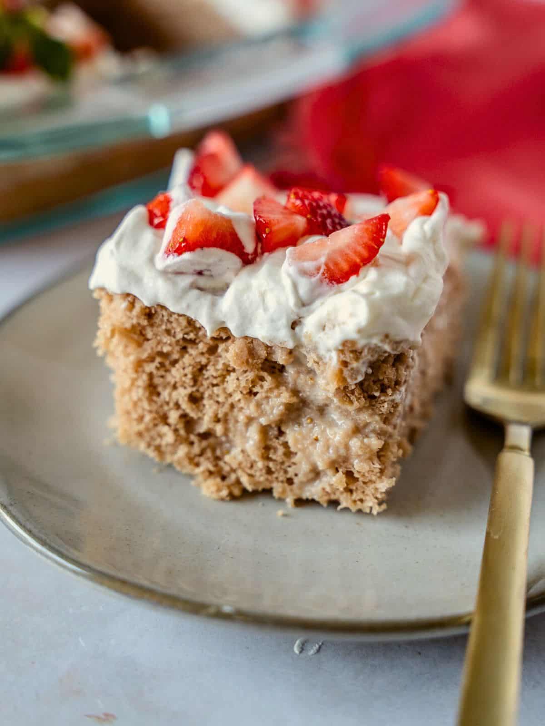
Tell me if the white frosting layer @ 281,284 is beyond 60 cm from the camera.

Nope.

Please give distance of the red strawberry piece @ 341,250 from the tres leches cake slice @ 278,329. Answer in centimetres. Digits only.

2.0

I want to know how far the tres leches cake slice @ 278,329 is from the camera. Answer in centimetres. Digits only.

24.8

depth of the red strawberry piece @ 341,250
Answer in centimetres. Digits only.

24.8

